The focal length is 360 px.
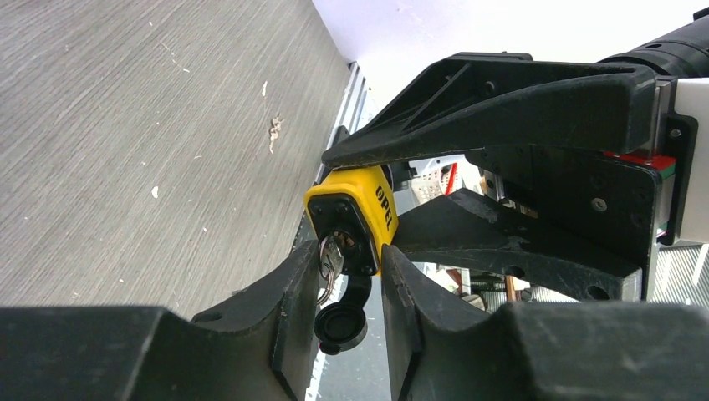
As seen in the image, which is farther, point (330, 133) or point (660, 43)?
point (330, 133)

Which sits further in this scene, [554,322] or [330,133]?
[330,133]

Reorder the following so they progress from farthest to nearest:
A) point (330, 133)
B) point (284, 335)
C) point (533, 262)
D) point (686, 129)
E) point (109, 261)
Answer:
1. point (330, 133)
2. point (109, 261)
3. point (533, 262)
4. point (686, 129)
5. point (284, 335)

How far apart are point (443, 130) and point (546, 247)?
67mm

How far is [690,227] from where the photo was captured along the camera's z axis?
12.2 cm

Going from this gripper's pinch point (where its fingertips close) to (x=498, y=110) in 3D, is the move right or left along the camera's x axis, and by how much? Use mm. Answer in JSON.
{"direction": "right", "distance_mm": 54}

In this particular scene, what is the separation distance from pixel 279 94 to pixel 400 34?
0.34m

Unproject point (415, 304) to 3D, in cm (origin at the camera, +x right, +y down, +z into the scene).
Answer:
(1.4, 2.3, 8.0)

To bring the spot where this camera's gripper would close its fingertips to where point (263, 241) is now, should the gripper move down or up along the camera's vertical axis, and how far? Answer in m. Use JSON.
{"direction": "down", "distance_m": 0.031}

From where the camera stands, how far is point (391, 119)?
0.580ft

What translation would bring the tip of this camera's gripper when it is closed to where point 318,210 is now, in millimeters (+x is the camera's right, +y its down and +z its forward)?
(-12, -15, 6)

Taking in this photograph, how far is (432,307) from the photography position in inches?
3.07

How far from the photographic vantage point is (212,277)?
0.37m

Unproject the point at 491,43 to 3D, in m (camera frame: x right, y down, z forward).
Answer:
(0.272, -0.315, 0.715)

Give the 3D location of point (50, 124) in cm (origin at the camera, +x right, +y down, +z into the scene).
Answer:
(-22.6, -5.8, 26.6)

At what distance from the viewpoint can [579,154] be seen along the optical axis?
5.33 inches

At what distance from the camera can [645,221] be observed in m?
0.12

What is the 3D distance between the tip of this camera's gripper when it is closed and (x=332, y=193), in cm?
2.3

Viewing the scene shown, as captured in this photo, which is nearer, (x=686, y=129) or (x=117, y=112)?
(x=686, y=129)

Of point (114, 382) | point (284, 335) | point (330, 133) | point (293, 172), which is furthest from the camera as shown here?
point (330, 133)

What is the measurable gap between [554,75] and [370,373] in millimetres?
595

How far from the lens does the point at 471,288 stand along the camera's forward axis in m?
3.85

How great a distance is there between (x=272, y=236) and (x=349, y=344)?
335mm

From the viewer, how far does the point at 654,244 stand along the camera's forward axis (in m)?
0.12

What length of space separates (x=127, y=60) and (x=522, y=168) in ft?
1.14

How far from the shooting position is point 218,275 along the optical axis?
14.88 inches

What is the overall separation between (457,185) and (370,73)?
371mm
